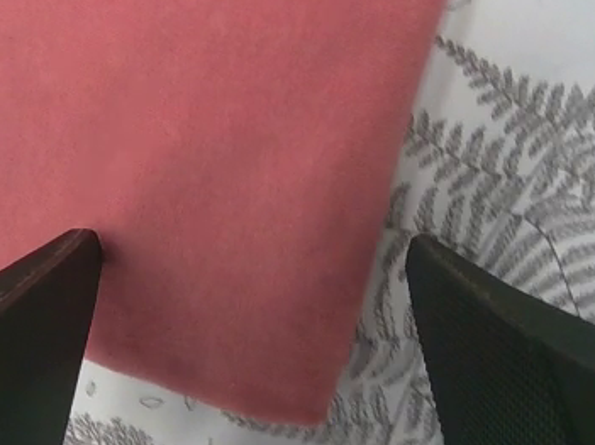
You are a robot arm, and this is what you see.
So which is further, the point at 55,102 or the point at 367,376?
The point at 367,376.
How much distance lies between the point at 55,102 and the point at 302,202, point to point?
~59 mm.
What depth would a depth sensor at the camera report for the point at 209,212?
~142 mm.
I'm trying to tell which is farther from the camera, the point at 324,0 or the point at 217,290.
The point at 217,290.
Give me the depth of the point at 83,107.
~142 mm.
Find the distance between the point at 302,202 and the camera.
~138 mm.
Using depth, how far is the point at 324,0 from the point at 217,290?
~66 mm.
